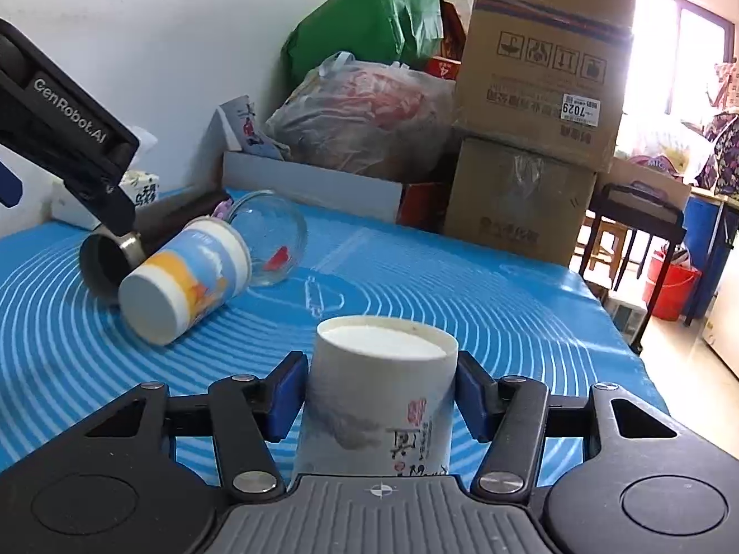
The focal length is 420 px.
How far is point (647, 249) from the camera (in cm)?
222.1
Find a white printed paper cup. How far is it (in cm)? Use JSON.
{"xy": [378, 409], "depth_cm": 10.7}
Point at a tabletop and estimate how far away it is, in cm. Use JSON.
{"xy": [495, 297], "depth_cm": 43.8}
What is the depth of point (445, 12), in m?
1.090
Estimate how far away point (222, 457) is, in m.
0.063
